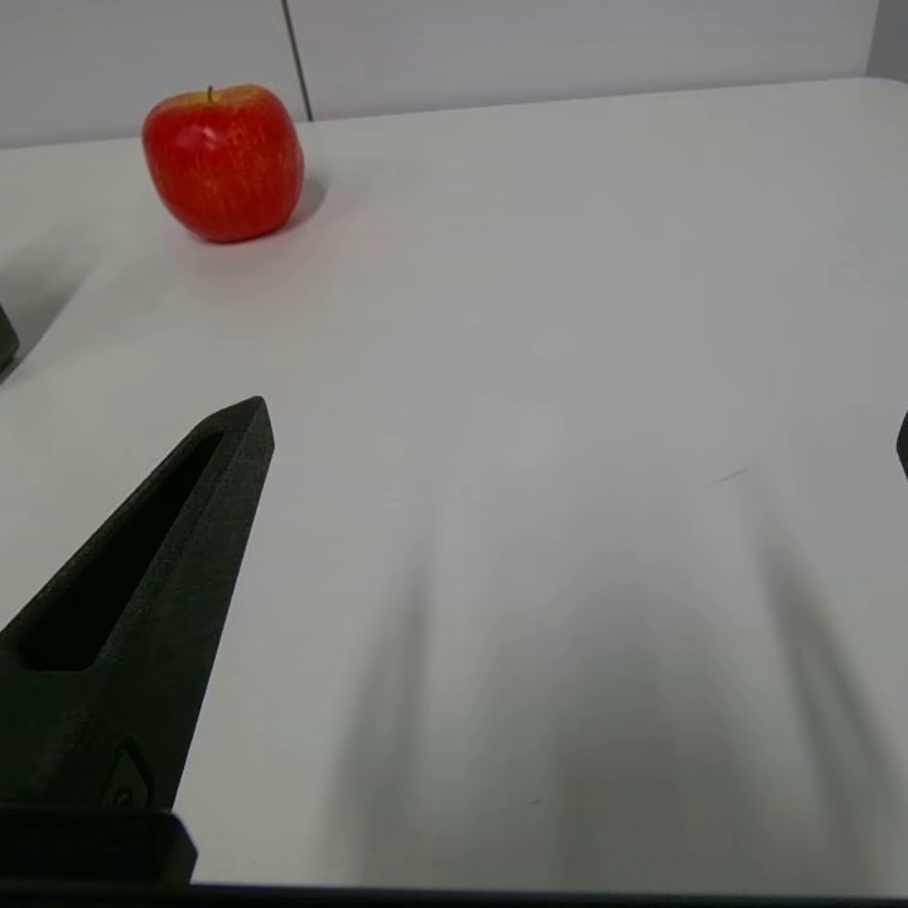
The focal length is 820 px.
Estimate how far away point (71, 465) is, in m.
0.30
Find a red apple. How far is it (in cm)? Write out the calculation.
Pixel: (217, 134)
Endpoints: (152, 181), (300, 147)
Apparent size = sqrt((300 - 152)^2 + (181 - 147)^2) = 152 px
Real size: about 7.7 cm
Distance = focal length * real size / apparent size = 820 * 7.7 / 152 = 41.5 cm
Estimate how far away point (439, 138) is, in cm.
57.0
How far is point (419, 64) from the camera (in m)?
0.58
